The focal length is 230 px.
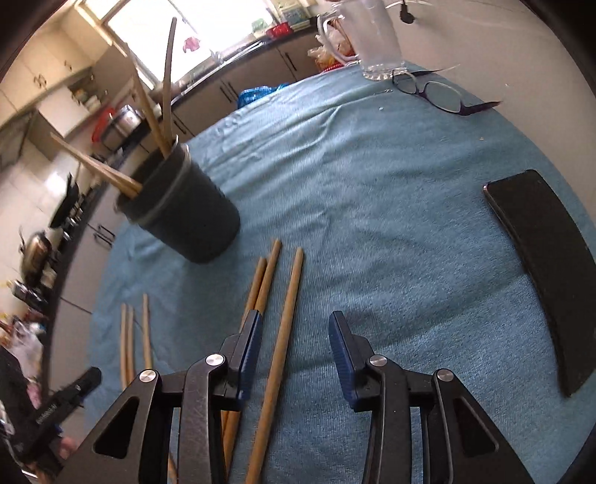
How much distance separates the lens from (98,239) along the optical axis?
0.810 m

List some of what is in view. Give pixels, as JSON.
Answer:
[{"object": "black phone", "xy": [547, 267]}, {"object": "glass mug", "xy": [376, 41]}]

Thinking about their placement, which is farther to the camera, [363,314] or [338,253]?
[338,253]

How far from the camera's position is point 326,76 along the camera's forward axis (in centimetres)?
34.2

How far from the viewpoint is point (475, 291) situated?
10.2 centimetres

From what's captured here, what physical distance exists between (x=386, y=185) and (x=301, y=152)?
0.364 feet

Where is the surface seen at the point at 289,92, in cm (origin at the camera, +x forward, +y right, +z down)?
(35.8, -0.9, -31.7)

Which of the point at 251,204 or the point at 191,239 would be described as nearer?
the point at 191,239

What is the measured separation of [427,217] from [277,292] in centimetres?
12.0

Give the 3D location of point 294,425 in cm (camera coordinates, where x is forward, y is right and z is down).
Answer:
(11.0, 0.0, 10.1)

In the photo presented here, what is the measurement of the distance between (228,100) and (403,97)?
4.086 feet

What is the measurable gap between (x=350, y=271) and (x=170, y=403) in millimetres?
125

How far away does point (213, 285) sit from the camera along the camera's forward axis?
0.193m

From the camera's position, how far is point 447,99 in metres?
0.178

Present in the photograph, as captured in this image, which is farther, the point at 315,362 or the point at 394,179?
the point at 394,179

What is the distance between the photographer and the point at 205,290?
0.196 m

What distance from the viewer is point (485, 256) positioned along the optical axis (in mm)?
107

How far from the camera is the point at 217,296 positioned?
0.608 ft
